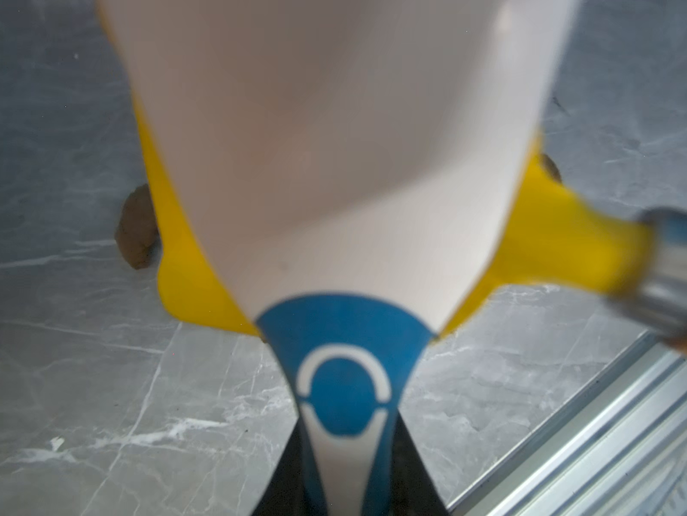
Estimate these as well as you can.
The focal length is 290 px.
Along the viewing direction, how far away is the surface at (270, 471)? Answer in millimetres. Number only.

177

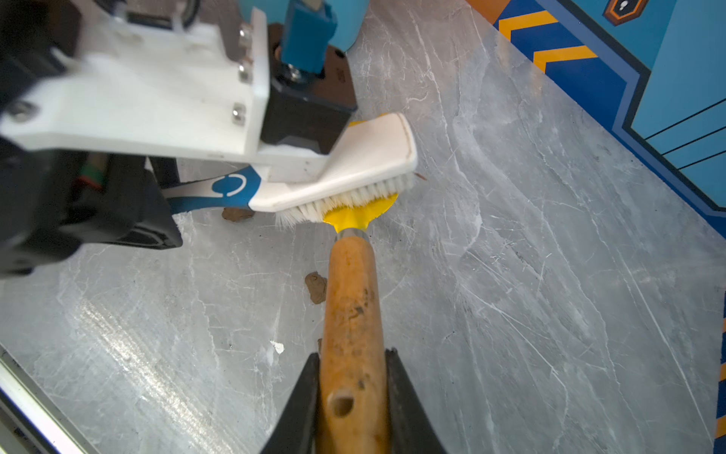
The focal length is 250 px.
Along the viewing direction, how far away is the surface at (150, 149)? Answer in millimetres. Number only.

79

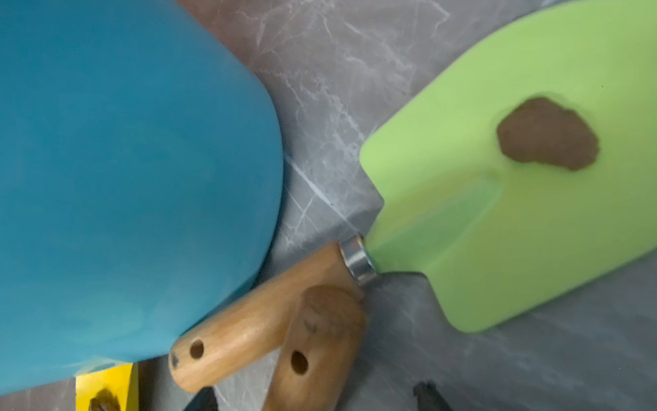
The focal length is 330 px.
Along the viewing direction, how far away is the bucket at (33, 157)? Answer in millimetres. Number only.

74

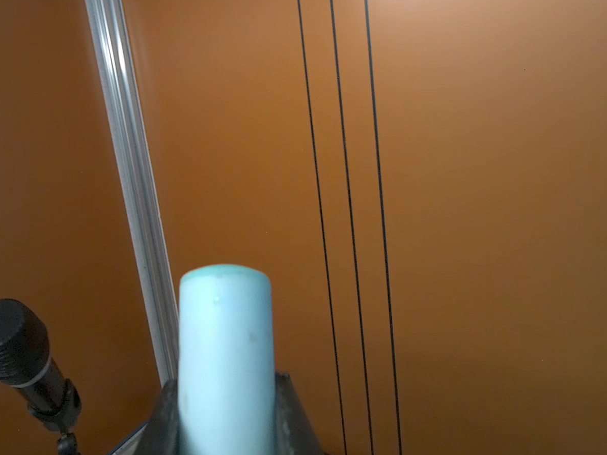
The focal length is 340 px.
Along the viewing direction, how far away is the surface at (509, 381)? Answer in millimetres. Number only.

396

